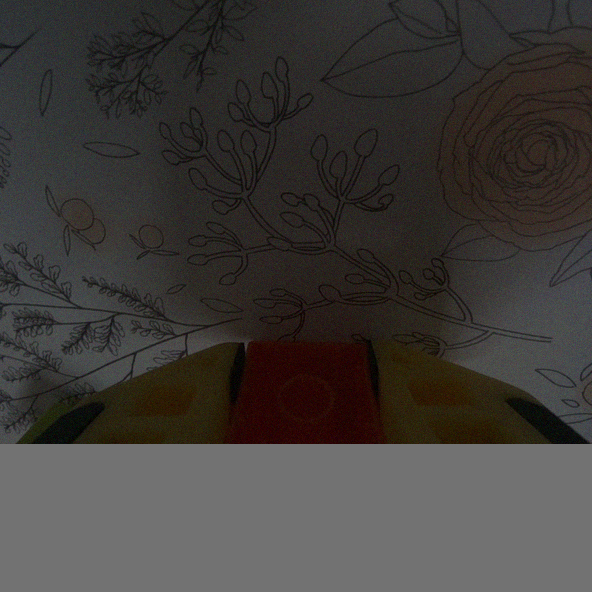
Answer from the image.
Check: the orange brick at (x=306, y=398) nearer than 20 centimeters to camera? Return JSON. {"answer": true}
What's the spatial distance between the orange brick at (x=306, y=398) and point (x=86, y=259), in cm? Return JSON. {"answer_cm": 6.9}
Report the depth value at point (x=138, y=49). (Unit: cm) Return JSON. {"answer_cm": 7.4}
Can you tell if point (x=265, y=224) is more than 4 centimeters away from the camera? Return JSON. {"answer": true}
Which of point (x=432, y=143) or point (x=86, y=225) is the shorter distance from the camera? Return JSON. {"answer": "point (x=432, y=143)"}
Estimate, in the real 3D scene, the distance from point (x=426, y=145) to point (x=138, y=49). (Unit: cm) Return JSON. {"answer_cm": 6.3}
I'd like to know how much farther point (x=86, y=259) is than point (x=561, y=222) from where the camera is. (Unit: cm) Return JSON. {"answer_cm": 2.4}
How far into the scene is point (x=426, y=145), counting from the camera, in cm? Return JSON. {"answer_cm": 7.3}
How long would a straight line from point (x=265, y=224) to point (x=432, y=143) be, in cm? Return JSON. {"answer_cm": 4.0}
